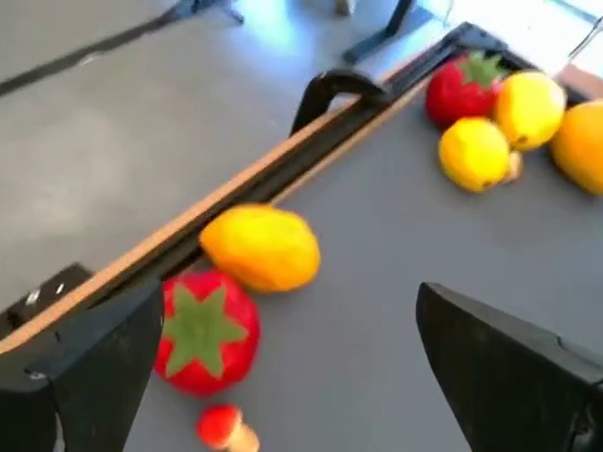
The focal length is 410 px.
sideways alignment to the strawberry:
Left: 3.6 cm.
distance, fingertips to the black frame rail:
32.8 cm.
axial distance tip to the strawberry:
8.4 cm.
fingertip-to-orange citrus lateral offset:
Left: 0.6 cm.
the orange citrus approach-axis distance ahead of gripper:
14.0 cm.
